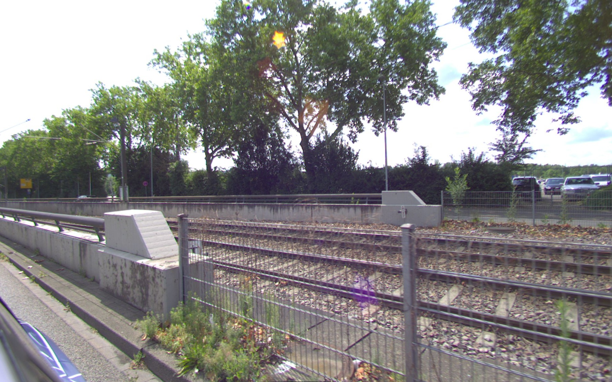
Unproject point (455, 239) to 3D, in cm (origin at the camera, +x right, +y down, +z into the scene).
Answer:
(434, 135, 892)

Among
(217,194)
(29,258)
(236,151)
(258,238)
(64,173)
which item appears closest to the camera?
(29,258)

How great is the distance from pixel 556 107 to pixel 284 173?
66.5ft

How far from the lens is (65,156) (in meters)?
64.8

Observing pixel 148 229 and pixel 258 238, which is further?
pixel 148 229

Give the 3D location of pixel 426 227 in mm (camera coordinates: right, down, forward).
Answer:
(4184, 1225, 10629)

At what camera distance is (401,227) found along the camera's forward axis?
11.2 metres

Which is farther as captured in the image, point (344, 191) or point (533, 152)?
point (344, 191)

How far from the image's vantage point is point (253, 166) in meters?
32.1

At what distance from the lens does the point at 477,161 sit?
19.3 metres

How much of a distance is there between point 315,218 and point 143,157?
4122 cm

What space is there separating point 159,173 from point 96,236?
101 ft

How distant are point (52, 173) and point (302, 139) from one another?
79707mm

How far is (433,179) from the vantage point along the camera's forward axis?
67.4 feet

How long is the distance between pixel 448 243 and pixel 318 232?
16.8 ft

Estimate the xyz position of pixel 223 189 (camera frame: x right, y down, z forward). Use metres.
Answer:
(-8.50, 0.01, 35.01)

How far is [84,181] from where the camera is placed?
58603 millimetres

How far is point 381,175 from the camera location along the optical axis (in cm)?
2337

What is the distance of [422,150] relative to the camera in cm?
2074

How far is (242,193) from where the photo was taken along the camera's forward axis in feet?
105

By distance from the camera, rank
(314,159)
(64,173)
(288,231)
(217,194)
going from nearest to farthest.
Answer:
1. (288,231)
2. (314,159)
3. (217,194)
4. (64,173)

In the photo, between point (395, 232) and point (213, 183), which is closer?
point (395, 232)

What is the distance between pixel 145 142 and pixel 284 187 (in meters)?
26.6
